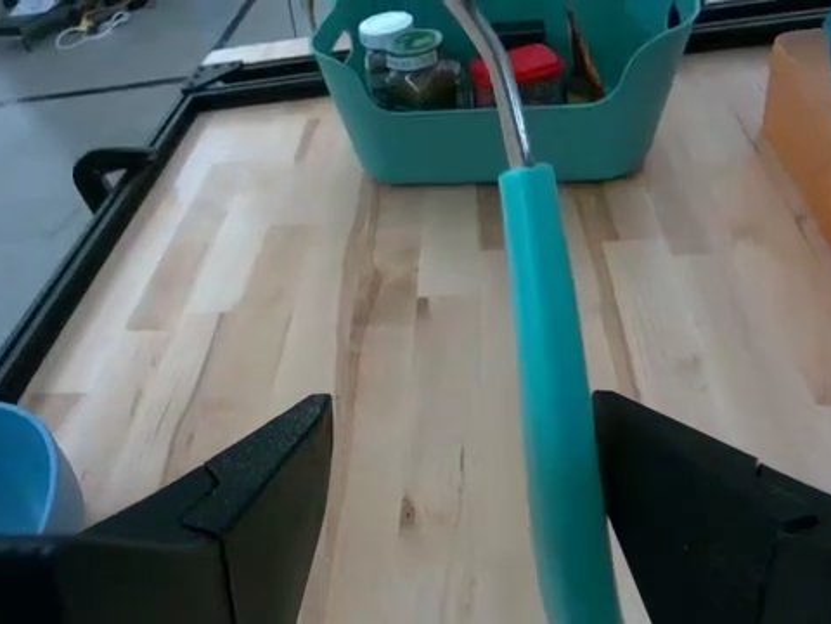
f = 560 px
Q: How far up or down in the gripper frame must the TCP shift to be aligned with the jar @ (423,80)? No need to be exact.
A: It's 0.08 metres up.
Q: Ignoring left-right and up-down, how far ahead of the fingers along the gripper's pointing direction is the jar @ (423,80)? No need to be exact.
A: Approximately 0.36 metres.
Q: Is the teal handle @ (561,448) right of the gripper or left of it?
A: For the teal handle @ (561,448), it's right.
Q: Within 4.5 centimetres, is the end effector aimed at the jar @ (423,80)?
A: No
